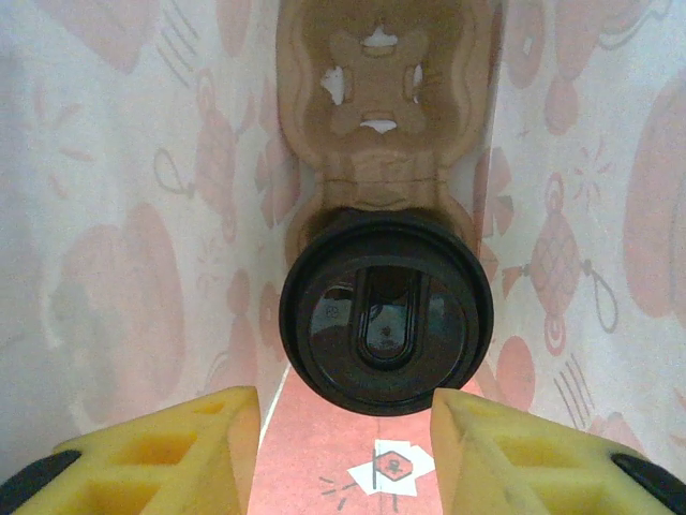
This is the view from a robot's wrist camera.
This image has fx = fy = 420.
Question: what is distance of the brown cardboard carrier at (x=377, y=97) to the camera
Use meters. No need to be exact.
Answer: 0.25 m

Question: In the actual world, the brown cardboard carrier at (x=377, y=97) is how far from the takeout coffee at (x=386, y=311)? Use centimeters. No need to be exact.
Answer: 14 cm

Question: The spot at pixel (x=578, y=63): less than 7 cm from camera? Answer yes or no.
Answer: no

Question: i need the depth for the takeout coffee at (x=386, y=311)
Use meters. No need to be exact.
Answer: 0.17 m

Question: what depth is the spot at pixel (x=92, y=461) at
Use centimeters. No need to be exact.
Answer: 6 cm

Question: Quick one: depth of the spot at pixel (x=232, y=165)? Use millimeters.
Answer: 146 mm

